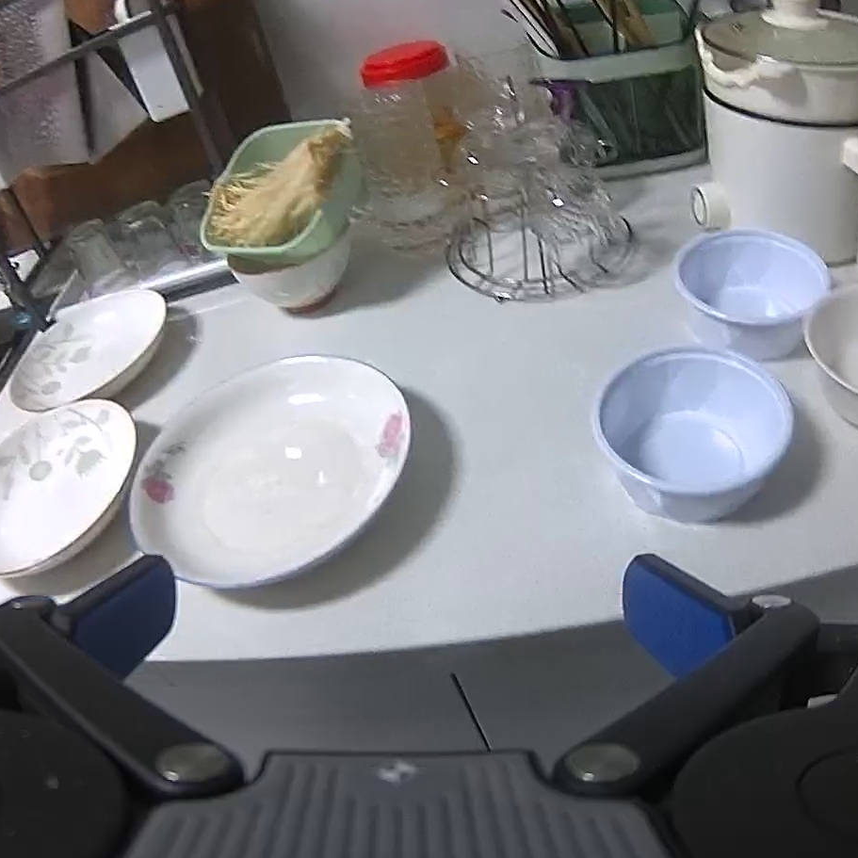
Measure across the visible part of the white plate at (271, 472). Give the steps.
True size: about 20.4 cm
Edges: (137, 540), (406, 405)
Size in pixels = sqrt((406 - 137)^2 + (540 - 405)^2) = 301 px
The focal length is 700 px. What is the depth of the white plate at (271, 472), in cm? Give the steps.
Depth = focal length * true size / size in pixels = 700 * 20.4 / 301 = 47.4 cm
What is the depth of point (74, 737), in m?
0.054
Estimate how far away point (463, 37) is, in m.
0.699
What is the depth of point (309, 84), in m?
0.736
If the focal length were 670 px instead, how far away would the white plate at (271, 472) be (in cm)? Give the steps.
Depth = focal length * true size / size in pixels = 670 * 20.4 / 301 = 45.4 cm
